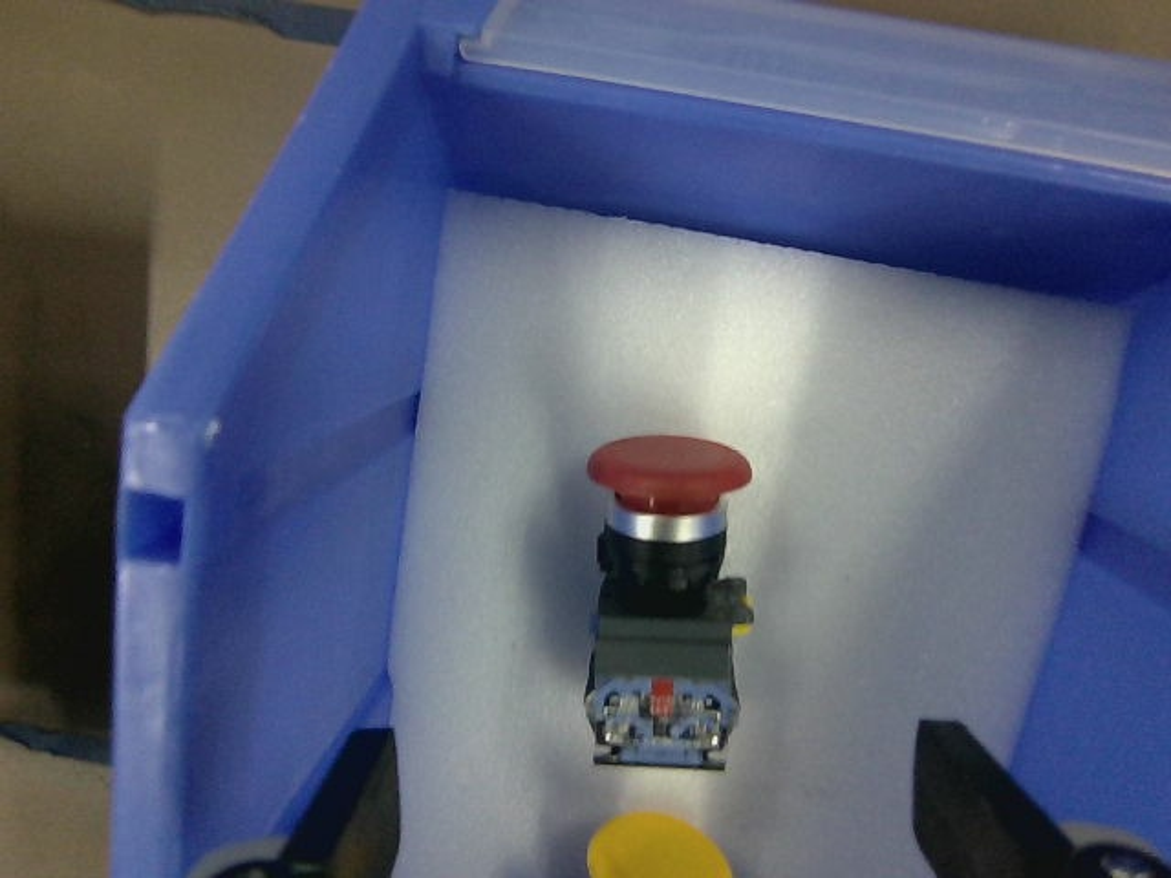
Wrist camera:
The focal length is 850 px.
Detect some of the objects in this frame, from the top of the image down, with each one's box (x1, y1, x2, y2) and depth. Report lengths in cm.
- blue plastic bin: [113, 0, 1171, 878], 13.6 cm
- red emergency stop button: [587, 435, 752, 516], 19.6 cm

